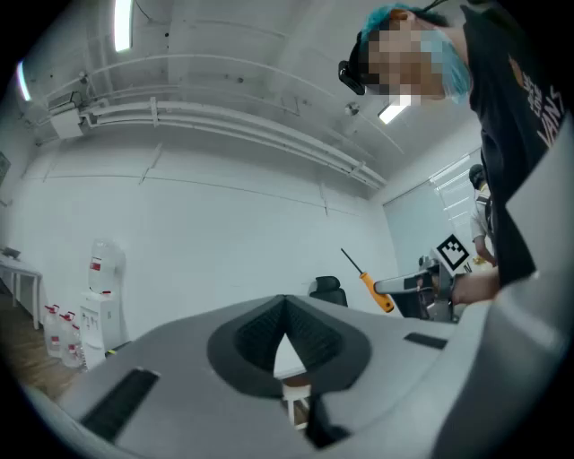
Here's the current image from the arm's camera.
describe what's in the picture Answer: A fisheye view from a gripper in a white-walled room, with a person in a face mask and hair cover at the right, a tool with an orange handle near them, and a water dispenser and plastic jugs on the left.
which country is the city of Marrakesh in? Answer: Morocco
Which is nearer to the camera, would you say: the screwdriver @ (370,283) or the point at (389,220)? Answer in a sentence. Answer: Between the screwdriver @ (370,283) and the point at (389,220), the lens is nearest to the screwdriver @ (370,283).
Along the viewing direction, how far away is the point at (285,123)? Answer in a sentence. Answer: The camera is separated from the point at (285,123) by 6.7 ft.
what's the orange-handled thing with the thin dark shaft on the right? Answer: It looks like a screwdriver.
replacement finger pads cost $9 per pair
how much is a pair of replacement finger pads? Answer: $9 per pair
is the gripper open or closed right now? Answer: The gripper's jaws look closed, with the tips meeting.
